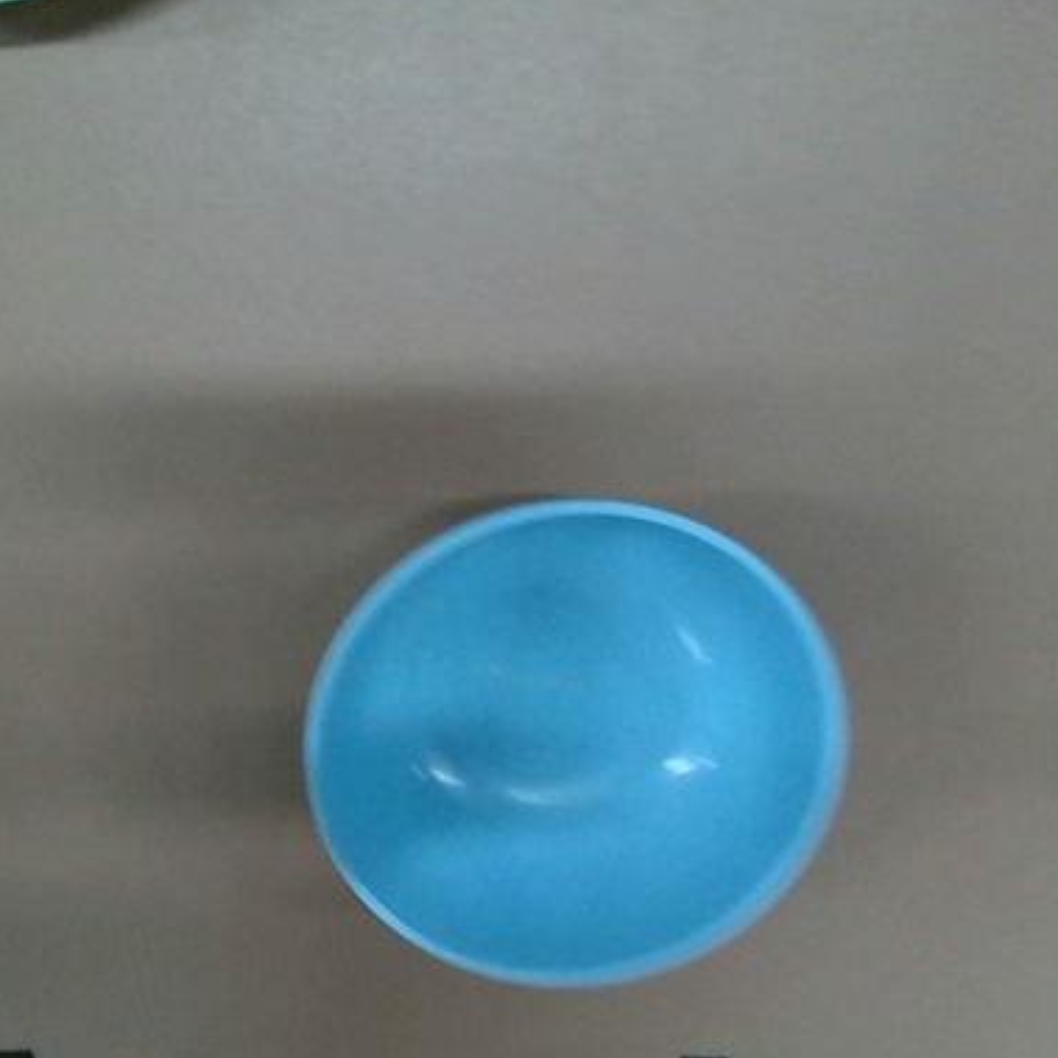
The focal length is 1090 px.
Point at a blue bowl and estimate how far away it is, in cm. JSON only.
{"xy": [579, 727], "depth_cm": 31.6}
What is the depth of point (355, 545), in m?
0.30
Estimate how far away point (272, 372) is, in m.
0.29
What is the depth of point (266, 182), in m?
0.27
